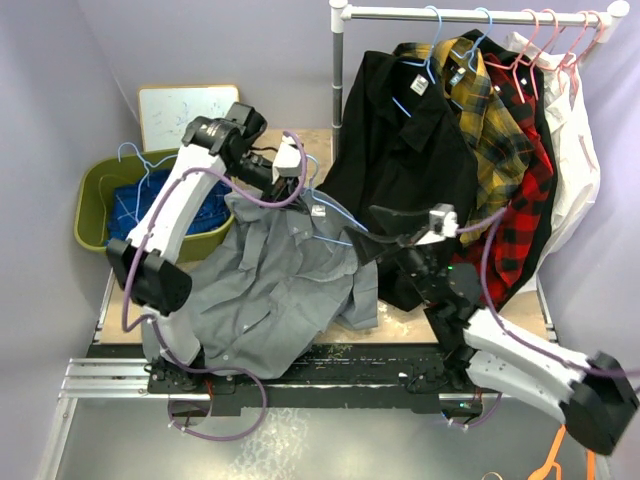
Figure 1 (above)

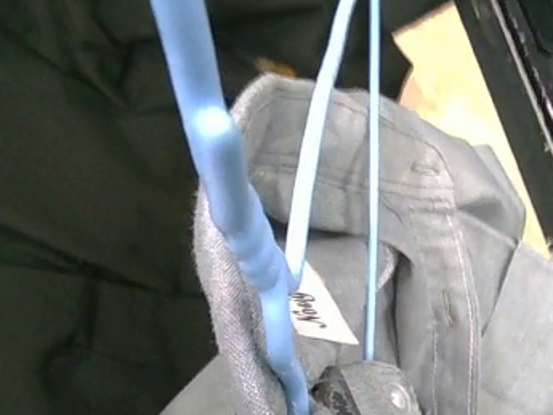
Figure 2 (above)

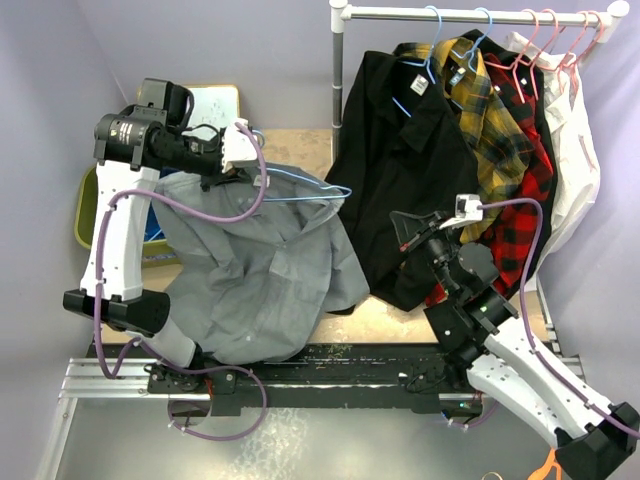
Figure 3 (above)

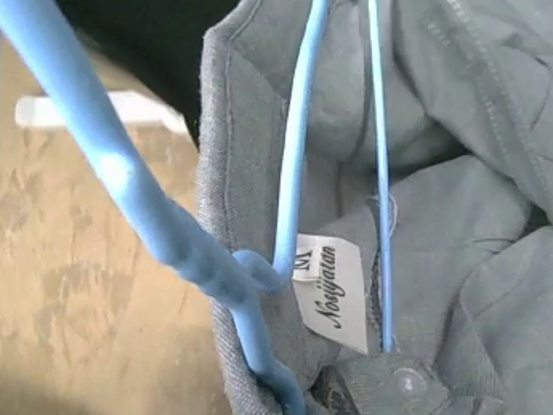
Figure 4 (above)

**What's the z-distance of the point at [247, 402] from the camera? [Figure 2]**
9 cm

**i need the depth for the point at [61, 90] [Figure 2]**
39 cm

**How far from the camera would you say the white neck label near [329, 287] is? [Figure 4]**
15 cm

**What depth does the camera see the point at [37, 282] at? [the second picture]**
35 cm

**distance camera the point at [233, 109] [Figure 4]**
13 cm

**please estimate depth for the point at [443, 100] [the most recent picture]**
29 cm

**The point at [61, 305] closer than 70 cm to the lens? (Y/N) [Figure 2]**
Y

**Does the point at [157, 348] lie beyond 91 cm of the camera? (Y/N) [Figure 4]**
N

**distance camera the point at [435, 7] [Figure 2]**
52 cm

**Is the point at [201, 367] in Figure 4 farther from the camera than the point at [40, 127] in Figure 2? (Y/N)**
Y

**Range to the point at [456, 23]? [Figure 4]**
27 cm

